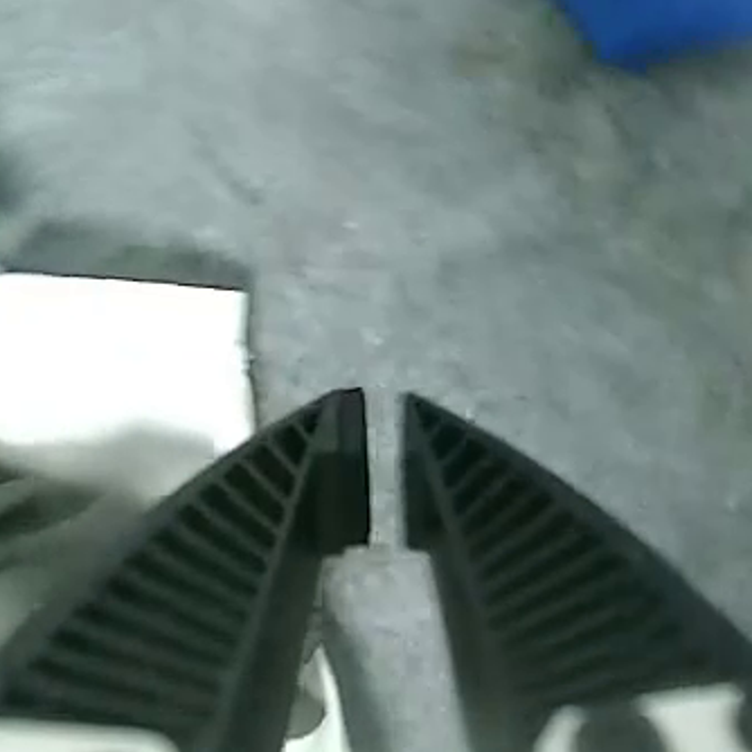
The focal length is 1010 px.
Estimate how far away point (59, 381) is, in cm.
24.1
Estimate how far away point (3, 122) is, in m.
0.269
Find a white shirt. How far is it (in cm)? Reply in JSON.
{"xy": [82, 368], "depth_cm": 24.1}
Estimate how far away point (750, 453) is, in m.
0.243
